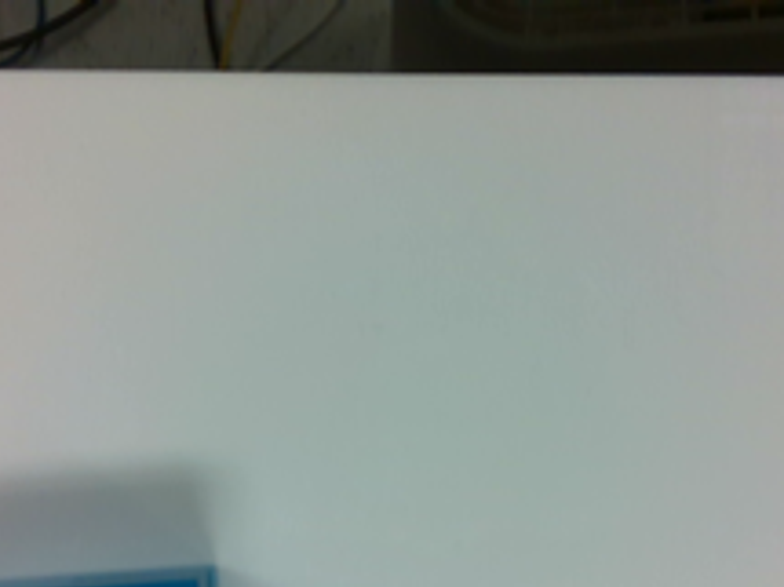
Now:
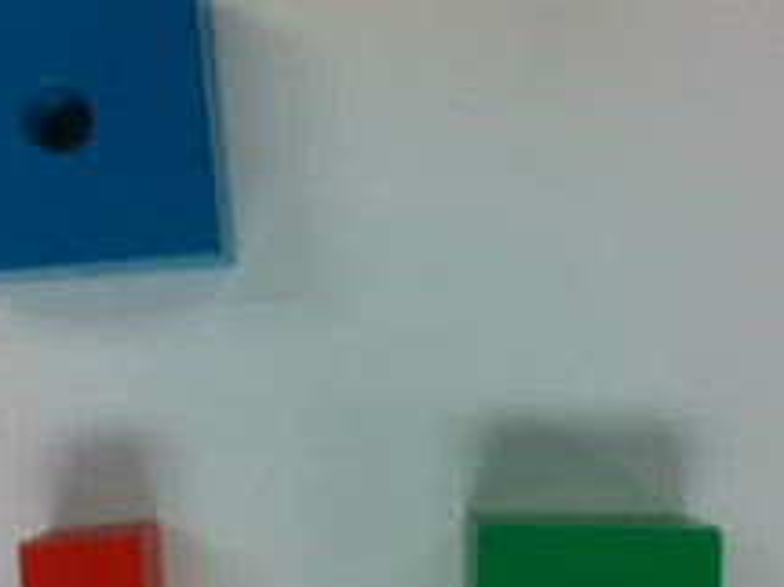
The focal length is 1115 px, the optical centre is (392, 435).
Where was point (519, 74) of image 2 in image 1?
out of view
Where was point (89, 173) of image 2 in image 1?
out of view
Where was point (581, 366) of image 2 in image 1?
out of view
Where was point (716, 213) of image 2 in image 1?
out of view
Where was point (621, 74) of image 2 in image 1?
out of view
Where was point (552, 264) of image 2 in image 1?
out of view
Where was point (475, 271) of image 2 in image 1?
out of view
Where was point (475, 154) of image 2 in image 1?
out of view
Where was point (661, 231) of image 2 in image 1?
out of view
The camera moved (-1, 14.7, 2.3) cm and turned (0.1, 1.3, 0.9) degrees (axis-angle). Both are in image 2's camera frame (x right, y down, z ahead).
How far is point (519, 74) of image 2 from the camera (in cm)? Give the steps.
In image 1: out of view, so can't triangulate
Depth by eye: about 28.9 cm
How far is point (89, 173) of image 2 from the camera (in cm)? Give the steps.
In image 1: out of view, so can't triangulate
Depth by eye: about 25.8 cm
